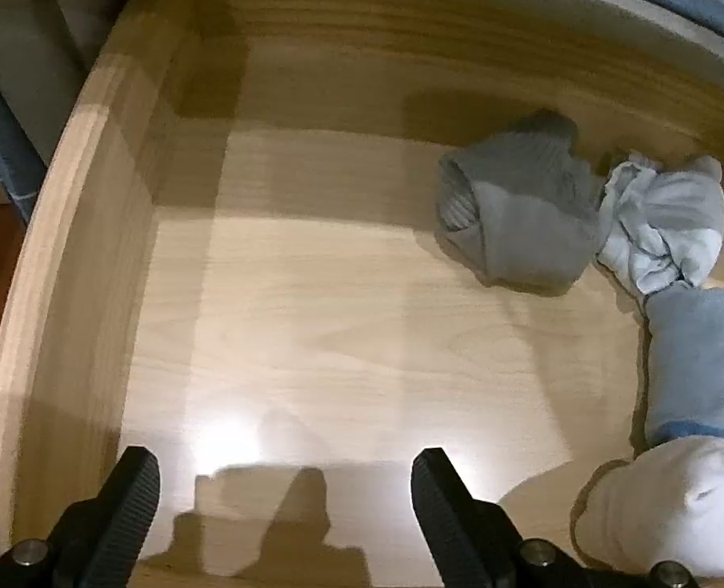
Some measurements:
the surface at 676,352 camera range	19.3 centimetres
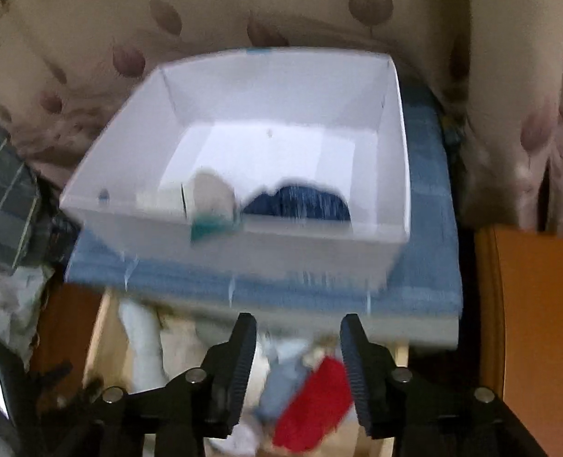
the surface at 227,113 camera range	37.1 centimetres
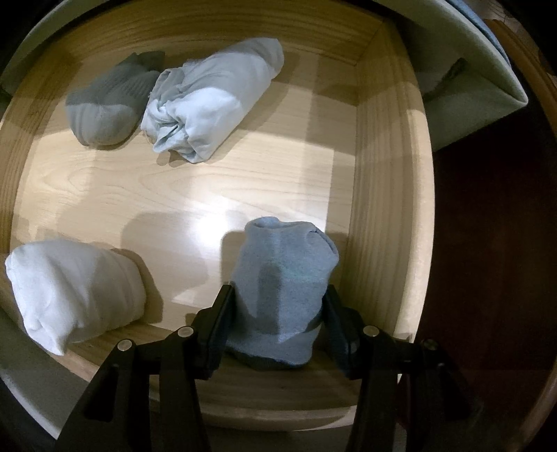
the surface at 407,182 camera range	8.7 centimetres
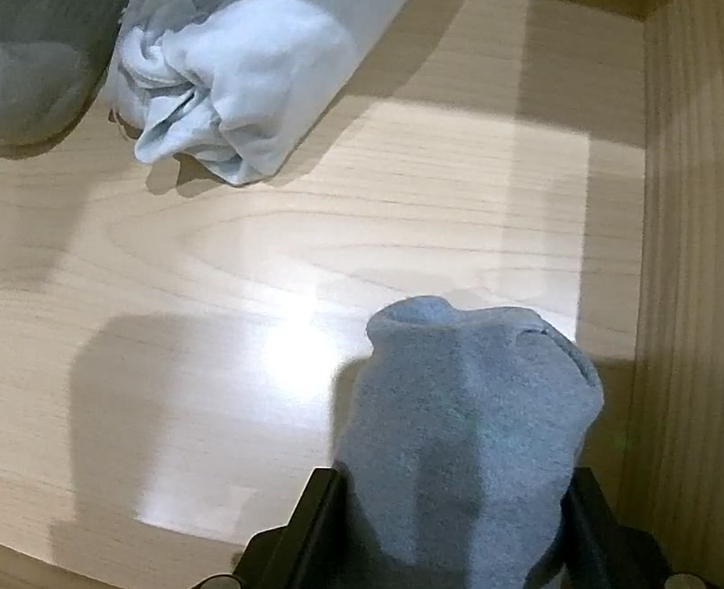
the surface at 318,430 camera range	13.5 centimetres
